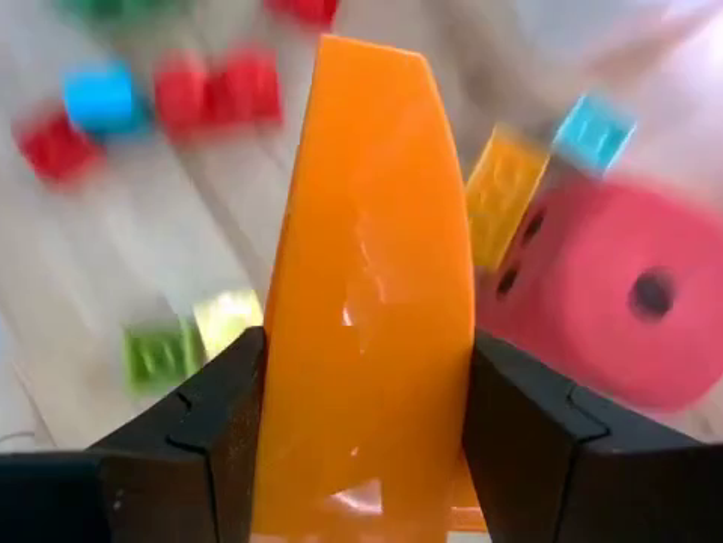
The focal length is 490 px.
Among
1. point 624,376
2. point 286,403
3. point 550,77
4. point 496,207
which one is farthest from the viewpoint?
point 550,77

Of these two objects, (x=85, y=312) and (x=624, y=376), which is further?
(x=85, y=312)

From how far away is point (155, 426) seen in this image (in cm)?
6.2

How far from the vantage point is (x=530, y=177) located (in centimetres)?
25.4

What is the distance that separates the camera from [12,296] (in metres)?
0.251

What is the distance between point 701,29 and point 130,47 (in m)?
0.323

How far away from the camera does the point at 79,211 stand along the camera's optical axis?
0.258m

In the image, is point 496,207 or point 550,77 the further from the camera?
point 550,77

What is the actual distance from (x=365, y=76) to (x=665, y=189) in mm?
254

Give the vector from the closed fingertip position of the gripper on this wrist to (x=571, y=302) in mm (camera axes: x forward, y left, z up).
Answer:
(81, -77, 7)

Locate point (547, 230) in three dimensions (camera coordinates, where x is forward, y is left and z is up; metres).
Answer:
(0.217, -0.079, 0.018)

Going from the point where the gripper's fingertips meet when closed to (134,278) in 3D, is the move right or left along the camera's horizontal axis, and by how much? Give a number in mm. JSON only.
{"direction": "left", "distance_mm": 125}

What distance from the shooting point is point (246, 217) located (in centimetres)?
26.5

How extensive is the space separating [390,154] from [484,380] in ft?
0.141

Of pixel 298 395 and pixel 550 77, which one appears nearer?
pixel 298 395

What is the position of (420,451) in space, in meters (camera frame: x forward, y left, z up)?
(0.089, -0.010, -0.032)

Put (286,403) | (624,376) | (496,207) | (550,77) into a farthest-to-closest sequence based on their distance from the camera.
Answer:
(550,77) > (496,207) > (624,376) > (286,403)

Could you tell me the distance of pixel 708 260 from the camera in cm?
19.6

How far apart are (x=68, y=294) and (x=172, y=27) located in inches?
6.29

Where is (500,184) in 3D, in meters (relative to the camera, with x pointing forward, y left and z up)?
(0.253, -0.069, 0.043)

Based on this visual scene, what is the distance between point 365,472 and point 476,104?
0.240 m

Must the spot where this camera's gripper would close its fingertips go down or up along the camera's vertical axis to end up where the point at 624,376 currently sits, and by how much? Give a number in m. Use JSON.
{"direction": "down", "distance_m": 0.020}

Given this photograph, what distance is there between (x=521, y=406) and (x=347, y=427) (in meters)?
0.030

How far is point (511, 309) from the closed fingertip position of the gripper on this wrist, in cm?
11.8

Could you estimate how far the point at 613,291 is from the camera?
192 mm

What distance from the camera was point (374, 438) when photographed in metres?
0.087

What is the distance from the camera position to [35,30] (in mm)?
263
